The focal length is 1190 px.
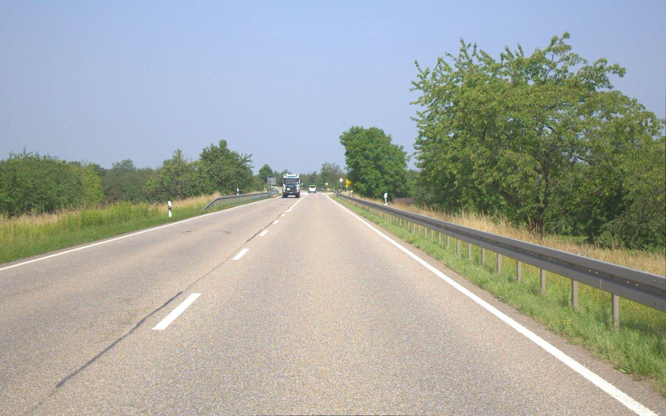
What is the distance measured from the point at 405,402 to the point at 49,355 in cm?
379

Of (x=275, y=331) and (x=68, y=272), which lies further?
(x=68, y=272)

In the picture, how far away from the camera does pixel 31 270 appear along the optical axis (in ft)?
67.8

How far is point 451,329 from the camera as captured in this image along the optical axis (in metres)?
13.0

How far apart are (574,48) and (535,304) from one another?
1138 inches

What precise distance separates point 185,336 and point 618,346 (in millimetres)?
4300

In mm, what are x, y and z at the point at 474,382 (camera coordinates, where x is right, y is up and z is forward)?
(1147, -1422, 9507)

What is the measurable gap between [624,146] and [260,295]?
82.2ft

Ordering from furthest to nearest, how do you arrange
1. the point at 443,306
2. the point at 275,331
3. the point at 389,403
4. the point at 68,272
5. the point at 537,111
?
the point at 537,111 > the point at 68,272 > the point at 443,306 > the point at 275,331 > the point at 389,403

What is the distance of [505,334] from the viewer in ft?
41.2

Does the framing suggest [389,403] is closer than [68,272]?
Yes

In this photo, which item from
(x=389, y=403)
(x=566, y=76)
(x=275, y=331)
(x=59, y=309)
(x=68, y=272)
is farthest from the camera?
(x=566, y=76)

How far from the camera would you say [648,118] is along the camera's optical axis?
130 ft

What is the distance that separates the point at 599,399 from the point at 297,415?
2.33 m

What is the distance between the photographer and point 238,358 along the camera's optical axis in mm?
10630

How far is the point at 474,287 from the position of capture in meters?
18.7

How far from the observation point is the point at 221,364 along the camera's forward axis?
10.3 meters

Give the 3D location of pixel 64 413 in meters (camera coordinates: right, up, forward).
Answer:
(-1.79, -1.39, 7.98)

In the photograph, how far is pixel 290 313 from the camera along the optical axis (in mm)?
14380

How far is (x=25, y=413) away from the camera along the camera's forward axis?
793 cm

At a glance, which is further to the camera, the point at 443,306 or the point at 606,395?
the point at 443,306

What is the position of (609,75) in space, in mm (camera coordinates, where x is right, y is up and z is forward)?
(9812, 4488, 41826)

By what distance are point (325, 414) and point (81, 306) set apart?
24.7 feet
